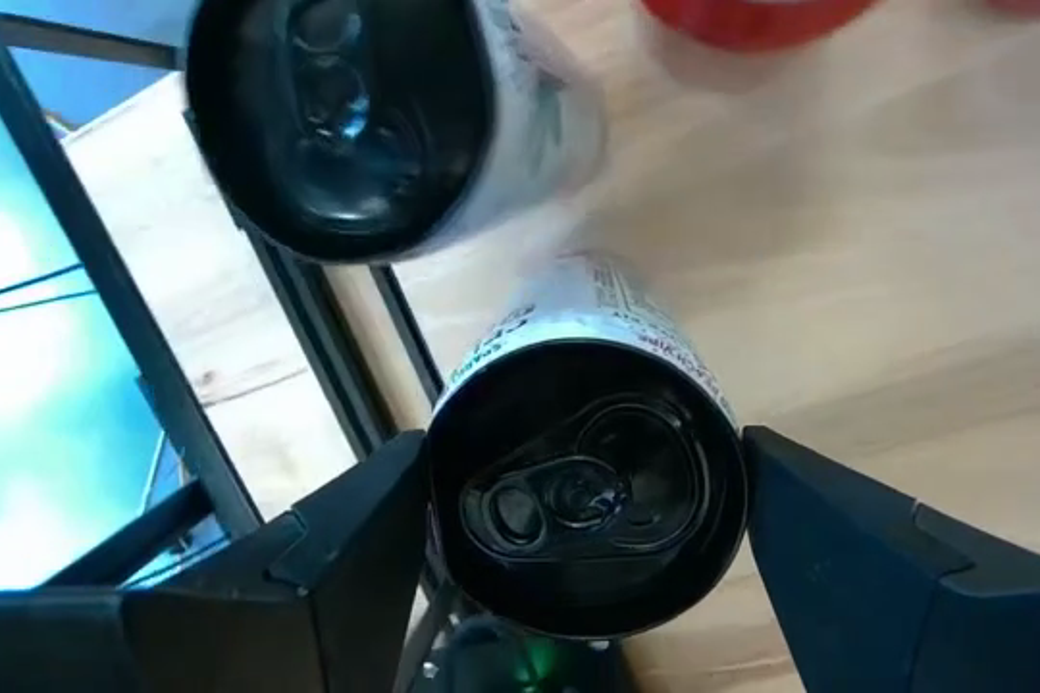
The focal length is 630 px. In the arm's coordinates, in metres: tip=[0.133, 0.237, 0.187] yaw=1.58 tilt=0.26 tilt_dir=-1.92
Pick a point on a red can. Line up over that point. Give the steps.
Red can: at (736, 35)
Where the gripper would land: (585, 460)
Error right in the picture ~ 0.023 m
Error up in the picture ~ 0.076 m
Picture right, in the arm's axes = (cos(yaw), sin(yaw)) = (cos(1.58), sin(1.58)) = (-0.009, 1.000)
Picture up, in the arm's axes = (-sin(yaw), cos(yaw)) = (-1.000, -0.009)
Move = error right * picture right + error up * picture up = 0.023 * (-0.009, 1.000) + 0.076 * (-1.000, -0.009) = (-0.076, 0.022) m
Goal = tip + move = (0.133, 0.237) + (-0.076, 0.022) = (0.057, 0.259) m
Distance to move = sqrt((-0.076)**2 + 0.022**2) = 0.079 m
Lined up before moving (within 0.02 m)? 0.079 >= 0.02, so no
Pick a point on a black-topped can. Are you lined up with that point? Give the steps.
Black-topped can: at (590, 468)
Where the gripper would land: (585, 460)
Error right in the picture ~ 0.002 m
Error up in the picture ~ 0.001 m
Picture right, in the arm's axes = (cos(yaw), sin(yaw)) = (cos(1.58), sin(1.58)) = (-0.009, 1.000)
Picture up, in the arm's axes = (-sin(yaw), cos(yaw)) = (-1.000, -0.009)
Move = error right * picture right + error up * picture up = 0.002 * (-0.009, 1.000) + 0.001 * (-1.000, -0.009) = (-0.001, 0.002) m
Goal = tip + move = (0.133, 0.237) + (-0.001, 0.002) = (0.132, 0.239) m
Distance to move = sqrt((-0.001)**2 + 0.002**2) = 0.002 m
Lined up (within 0.02 m)? 0.002 < 0.02, so yes
